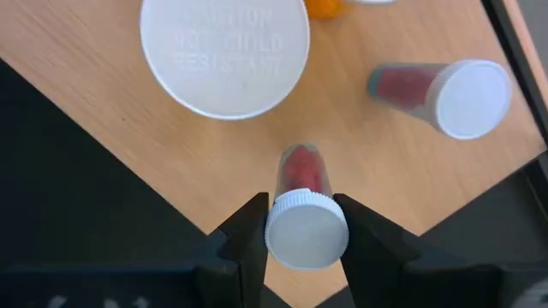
Input: How far into the scene is the shelf @ (111, 129), counting from the camera? Answer in millimeters. No need to be exact.
Output: 152
Input: Is pixel (456, 91) less than 60 millimeters from the camera? Write 1 for yes and 0 for no.
Output: 0
Input: Out of pixel (510, 41) and pixel (490, 212), which one is the farther away?
Output: pixel (490, 212)
Input: How far from the camera would you say pixel (17, 224) is? Answer in millimeters. No need to be exact.
Output: 171
Input: Has pixel (52, 169) got more than 300 millimeters of space between it and the camera? Write 1 for yes and 0 for no.
Output: 0
Input: Find the real distance, not the image one, between the shelf @ (111, 129) and pixel (52, 169). Answer in millimeters. No need to be exact.
Output: 46
